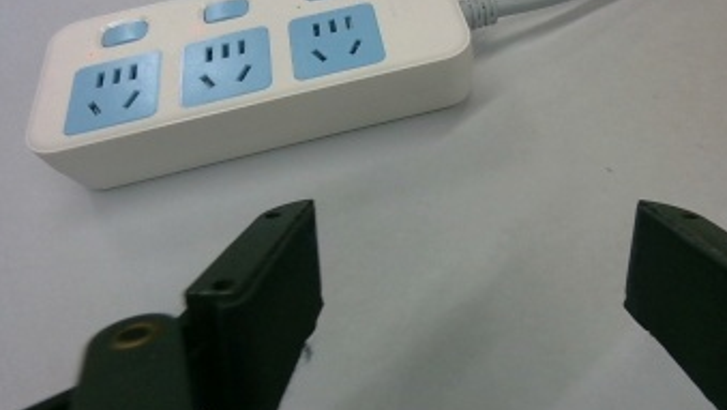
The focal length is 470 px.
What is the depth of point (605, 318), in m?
0.15
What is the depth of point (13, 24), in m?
0.24
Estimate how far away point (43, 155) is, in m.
0.16
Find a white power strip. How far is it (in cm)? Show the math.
Position in the image: (215, 76)
Endpoints: (31, 119), (461, 16)
Size in pixels = √((461 - 31)² + (119 - 16)²) = 442 px
Physical size ≈ 16.3 cm
Distance = focal length · physical size / size in pixels = 470 · 16.3 / 442 = 17.3 cm
